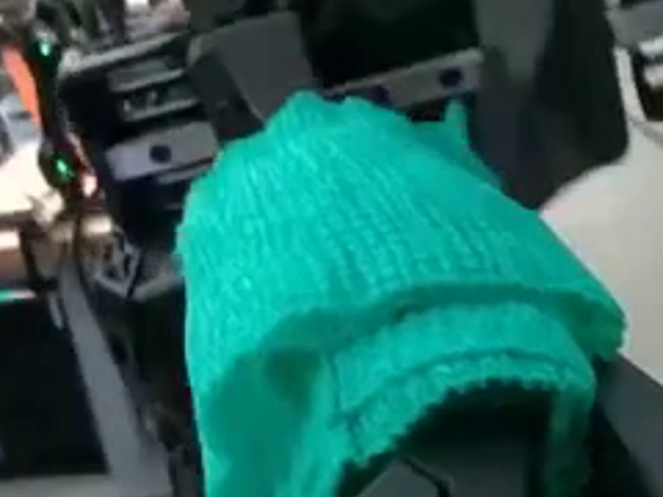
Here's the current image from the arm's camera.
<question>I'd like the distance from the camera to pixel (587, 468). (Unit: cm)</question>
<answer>8.2 cm from the camera.</answer>
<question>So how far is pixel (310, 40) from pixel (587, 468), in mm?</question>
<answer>The distance is about 143 mm.</answer>
